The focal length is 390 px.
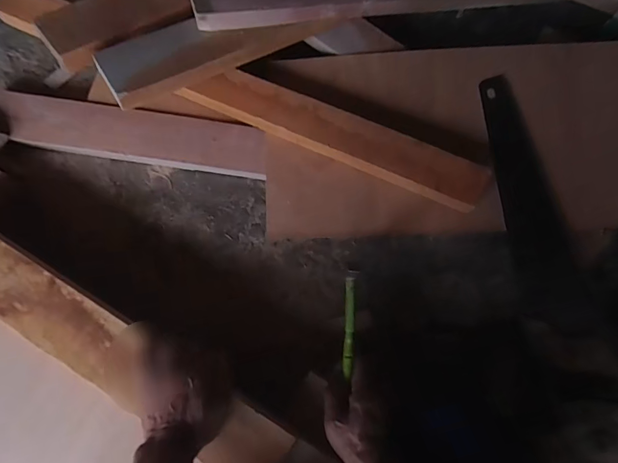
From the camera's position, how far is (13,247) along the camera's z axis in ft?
1.742

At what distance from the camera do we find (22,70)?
683 mm

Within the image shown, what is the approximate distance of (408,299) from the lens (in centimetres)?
57.3

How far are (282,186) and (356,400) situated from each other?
31.4cm

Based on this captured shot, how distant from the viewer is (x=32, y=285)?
0.514 metres

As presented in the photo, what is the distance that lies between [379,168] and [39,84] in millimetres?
594

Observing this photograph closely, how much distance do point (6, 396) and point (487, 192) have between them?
2.289ft

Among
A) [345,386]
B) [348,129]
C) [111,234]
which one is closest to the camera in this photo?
[345,386]

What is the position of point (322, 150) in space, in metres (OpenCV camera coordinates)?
(0.021, -0.119, 0.574)

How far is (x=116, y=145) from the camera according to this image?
63.5 cm

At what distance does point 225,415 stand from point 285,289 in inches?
7.88

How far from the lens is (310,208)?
1.955ft

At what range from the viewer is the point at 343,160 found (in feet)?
1.874

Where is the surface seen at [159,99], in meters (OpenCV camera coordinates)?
(-0.211, -0.186, 0.558)

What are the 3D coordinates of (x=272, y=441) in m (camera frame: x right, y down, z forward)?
(-0.043, 0.249, 0.470)

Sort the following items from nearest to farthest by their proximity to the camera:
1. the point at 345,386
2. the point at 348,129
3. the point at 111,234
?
the point at 345,386, the point at 348,129, the point at 111,234

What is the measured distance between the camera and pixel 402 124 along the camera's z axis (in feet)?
1.970

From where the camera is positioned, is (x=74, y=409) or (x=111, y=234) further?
(x=111, y=234)

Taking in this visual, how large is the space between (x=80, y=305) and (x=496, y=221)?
0.576 metres

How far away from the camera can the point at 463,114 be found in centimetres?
56.9

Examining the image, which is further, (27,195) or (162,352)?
(27,195)

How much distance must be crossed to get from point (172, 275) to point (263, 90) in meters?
0.310

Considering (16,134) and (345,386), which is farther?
(16,134)
